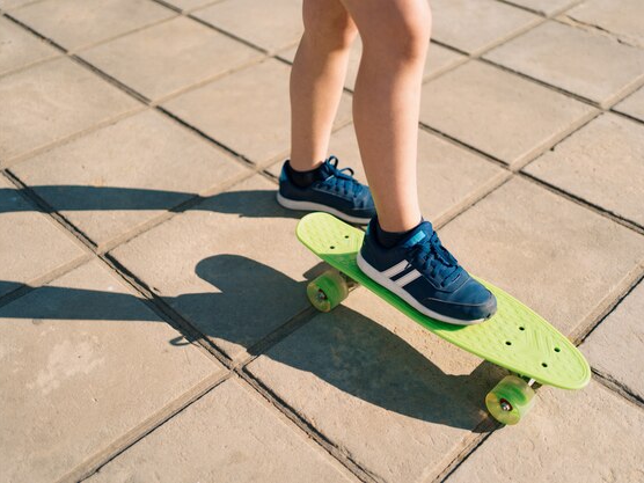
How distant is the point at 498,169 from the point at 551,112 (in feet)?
1.75

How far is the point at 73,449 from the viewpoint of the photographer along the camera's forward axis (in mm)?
1876

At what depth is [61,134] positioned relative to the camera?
10.1 ft

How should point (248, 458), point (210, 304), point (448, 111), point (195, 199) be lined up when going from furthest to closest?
point (448, 111) > point (195, 199) > point (210, 304) > point (248, 458)

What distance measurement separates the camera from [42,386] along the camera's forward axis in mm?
2037

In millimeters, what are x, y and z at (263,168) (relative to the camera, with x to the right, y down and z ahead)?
(-231, -288, 2881)

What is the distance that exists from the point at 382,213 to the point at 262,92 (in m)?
1.47

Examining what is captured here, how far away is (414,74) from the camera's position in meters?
1.92

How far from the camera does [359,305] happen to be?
230 cm

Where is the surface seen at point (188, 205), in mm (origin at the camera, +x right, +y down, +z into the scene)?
(-494, -133, 2691)

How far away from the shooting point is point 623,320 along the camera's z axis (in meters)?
2.23

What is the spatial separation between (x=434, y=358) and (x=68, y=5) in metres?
3.14

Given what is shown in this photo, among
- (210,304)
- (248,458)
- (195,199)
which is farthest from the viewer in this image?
(195,199)

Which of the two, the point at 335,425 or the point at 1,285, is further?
the point at 1,285

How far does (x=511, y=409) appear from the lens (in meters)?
1.90

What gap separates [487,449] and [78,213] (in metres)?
1.65

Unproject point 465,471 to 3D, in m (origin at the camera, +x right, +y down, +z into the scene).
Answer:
(0.36, 0.58, 1.83)

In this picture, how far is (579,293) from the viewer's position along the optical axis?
2.33m

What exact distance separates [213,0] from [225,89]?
1.03 metres

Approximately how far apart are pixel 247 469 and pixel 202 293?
669 millimetres

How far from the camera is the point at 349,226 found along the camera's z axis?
2.46m

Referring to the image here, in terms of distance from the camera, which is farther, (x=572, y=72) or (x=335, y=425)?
(x=572, y=72)

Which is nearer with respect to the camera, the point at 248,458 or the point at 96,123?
the point at 248,458
